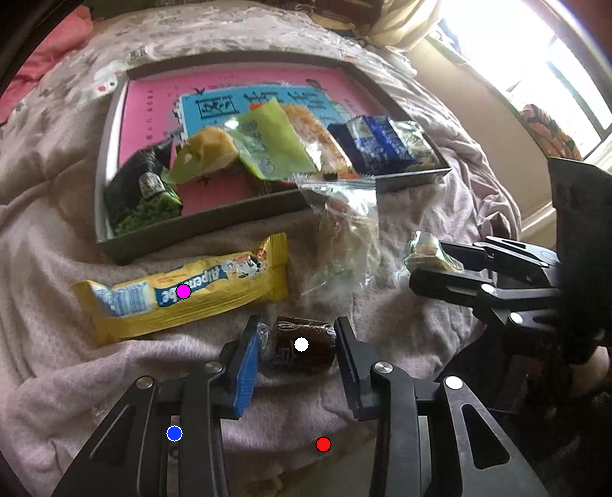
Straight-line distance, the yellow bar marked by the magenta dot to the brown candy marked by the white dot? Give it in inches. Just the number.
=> 2.3
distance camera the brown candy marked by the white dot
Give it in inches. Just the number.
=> 4.2
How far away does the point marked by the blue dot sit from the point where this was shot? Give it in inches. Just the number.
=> 3.0
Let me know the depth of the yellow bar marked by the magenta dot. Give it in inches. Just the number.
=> 3.7
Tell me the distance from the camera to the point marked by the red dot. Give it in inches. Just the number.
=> 4.6
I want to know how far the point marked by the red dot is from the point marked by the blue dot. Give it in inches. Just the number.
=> 3.6
